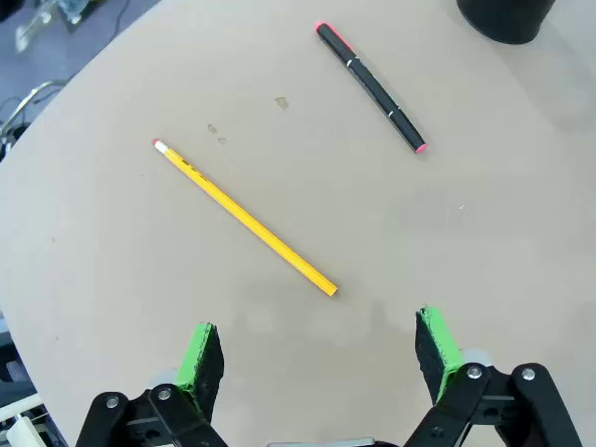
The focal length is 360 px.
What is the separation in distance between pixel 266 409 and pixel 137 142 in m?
0.24

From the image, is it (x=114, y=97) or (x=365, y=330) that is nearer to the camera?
(x=365, y=330)

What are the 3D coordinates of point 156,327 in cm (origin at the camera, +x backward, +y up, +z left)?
(-26.8, -8.3, 11.3)

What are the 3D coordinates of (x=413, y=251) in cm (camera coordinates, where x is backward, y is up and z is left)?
(-24.1, -1.9, -7.9)

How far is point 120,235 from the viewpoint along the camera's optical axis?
11.12 inches

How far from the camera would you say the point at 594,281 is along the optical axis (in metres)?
0.21

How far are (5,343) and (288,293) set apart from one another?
5.091ft

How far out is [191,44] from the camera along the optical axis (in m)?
0.29

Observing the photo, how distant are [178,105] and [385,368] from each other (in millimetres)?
262

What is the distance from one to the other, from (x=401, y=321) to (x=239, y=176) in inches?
6.18

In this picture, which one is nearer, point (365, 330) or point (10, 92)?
point (365, 330)

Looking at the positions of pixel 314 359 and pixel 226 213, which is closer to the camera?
pixel 314 359

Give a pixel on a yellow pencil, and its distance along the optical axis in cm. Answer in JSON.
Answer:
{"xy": [247, 221], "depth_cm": 25.9}

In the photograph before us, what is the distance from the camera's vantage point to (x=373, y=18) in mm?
264

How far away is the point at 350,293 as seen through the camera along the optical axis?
0.804 feet

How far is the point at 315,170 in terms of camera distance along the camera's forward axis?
0.26m

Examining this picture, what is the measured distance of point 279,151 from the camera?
10.43 inches

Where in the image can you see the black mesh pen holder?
[510, 3]

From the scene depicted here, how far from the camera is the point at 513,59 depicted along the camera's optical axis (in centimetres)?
24.0
